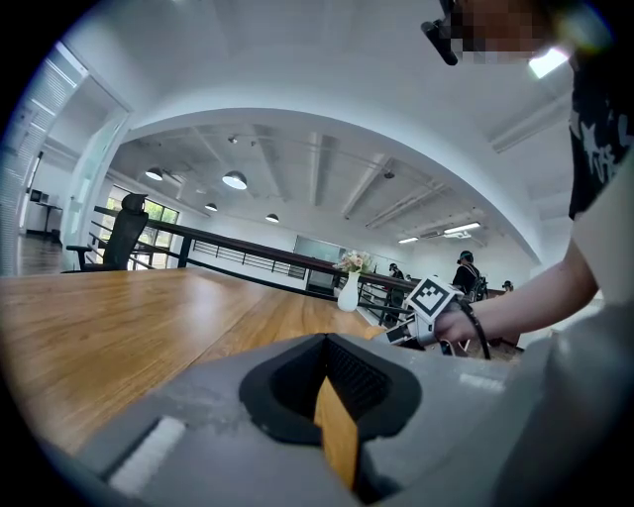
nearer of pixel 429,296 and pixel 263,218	pixel 429,296
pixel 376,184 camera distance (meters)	3.5
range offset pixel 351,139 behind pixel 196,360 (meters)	0.9
